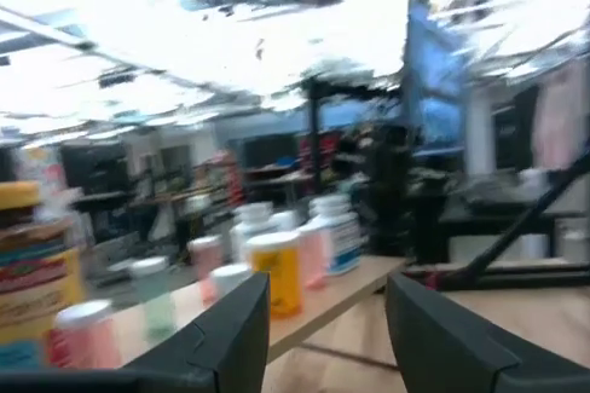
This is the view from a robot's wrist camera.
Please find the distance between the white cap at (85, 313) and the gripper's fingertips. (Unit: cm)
21.1 centimeters

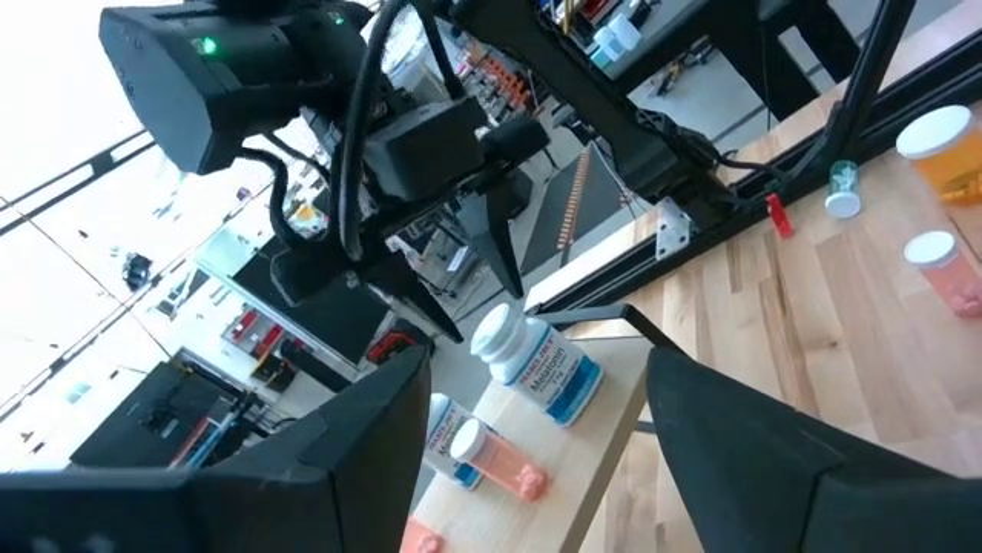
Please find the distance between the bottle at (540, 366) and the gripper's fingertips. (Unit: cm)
22.1 centimeters

